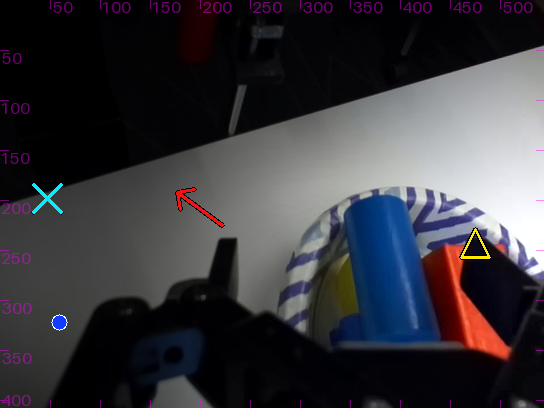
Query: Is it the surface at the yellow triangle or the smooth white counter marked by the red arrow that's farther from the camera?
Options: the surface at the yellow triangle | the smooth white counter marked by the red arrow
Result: the smooth white counter marked by the red arrow
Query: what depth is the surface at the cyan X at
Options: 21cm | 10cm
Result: 21cm
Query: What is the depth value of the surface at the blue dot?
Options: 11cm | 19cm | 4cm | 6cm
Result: 19cm
